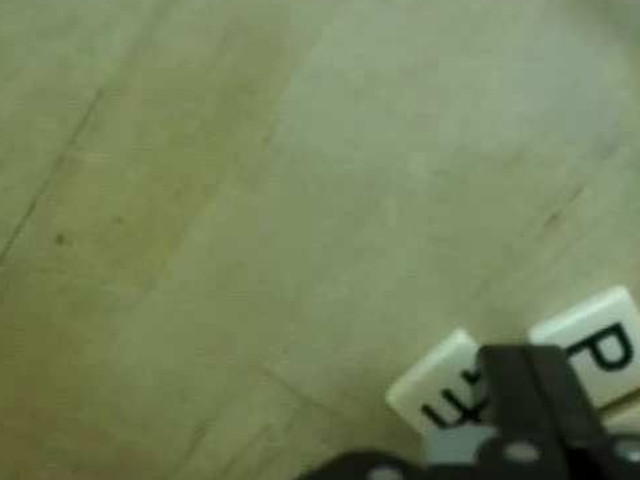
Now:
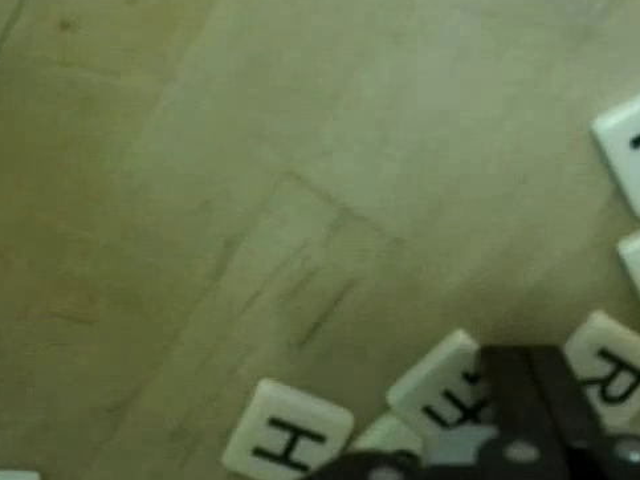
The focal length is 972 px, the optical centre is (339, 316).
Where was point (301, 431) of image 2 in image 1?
out of view
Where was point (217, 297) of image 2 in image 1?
[190, 472]
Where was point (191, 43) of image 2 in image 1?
[170, 256]
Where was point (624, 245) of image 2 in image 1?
hidden
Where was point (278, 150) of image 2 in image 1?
[246, 347]
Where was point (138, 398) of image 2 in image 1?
out of view
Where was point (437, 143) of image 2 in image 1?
[389, 345]
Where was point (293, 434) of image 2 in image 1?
out of view
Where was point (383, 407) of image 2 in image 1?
out of view
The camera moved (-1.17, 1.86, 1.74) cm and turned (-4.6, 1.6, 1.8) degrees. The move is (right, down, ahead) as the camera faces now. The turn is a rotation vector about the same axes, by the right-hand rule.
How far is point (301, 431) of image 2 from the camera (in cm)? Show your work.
In image 1: out of view, so can't triangulate
Depth ≈ 17.6 cm
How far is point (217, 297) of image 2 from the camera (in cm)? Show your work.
In image 1: (190, 472)
Lens distortion: small
With the camera's turn undone = (190, 472) rotated by (4.6, -1.6, -1.8) degrees = (167, 398)
Parallax in y = 398 − 297 = 101 px
Pixels from centre = 398 − 316 = 82 px
Depth = (focal length × move down − pixels from centre × move ahead) / parallax = (972 × 1.86 − 82 × 1.74) / 101 = (1807.92 − 142.68) / 101 = 1665.24 / 101 = 16.5 cm
